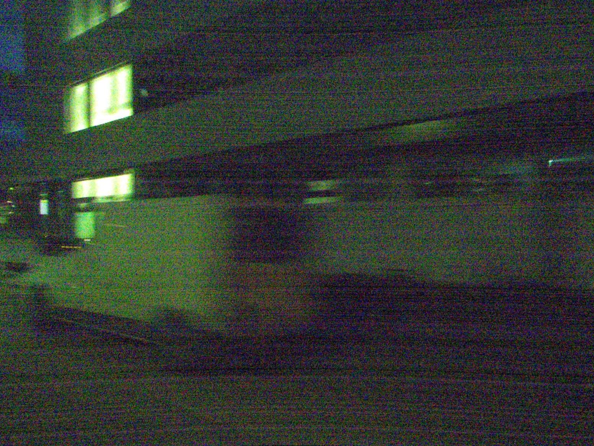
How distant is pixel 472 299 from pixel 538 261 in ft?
6.37

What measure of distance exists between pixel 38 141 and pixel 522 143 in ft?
57.9

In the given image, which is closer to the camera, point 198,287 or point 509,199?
point 198,287

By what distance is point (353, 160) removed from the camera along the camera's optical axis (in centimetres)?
905

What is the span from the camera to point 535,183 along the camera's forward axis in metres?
7.13

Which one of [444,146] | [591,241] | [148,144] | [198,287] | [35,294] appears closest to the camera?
[198,287]

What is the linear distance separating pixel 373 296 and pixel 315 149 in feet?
12.0

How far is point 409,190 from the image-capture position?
8.35 m

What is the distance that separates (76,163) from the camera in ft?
45.5

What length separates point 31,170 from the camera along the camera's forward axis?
15786 mm

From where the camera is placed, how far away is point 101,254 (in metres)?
4.67

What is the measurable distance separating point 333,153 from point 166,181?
6.82m

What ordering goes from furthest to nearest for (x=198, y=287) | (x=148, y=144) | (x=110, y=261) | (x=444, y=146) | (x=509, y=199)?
(x=148, y=144)
(x=444, y=146)
(x=509, y=199)
(x=110, y=261)
(x=198, y=287)

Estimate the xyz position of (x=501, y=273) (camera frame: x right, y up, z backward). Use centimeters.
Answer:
(407, -98, -735)

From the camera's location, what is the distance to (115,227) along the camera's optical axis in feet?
15.0

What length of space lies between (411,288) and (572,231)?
3.00 m

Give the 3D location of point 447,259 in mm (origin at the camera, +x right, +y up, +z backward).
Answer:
(3225, -758, -7875)

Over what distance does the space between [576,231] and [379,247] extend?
3676mm

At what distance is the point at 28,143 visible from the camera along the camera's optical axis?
52.2 feet

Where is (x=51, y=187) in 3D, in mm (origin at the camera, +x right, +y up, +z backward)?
(-10412, 1449, -15239)

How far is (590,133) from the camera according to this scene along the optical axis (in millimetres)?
6705

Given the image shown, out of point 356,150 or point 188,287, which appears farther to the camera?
point 356,150
